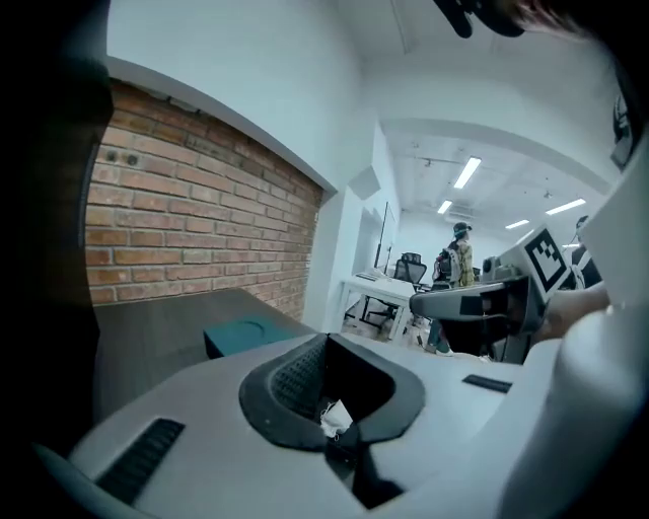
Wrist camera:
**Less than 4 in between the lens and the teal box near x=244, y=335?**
no

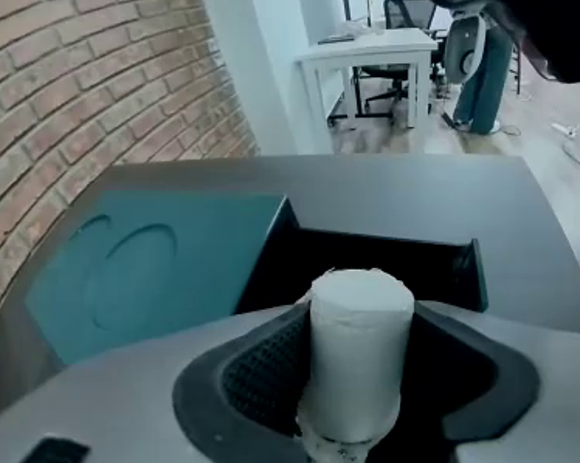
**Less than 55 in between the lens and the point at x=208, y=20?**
yes

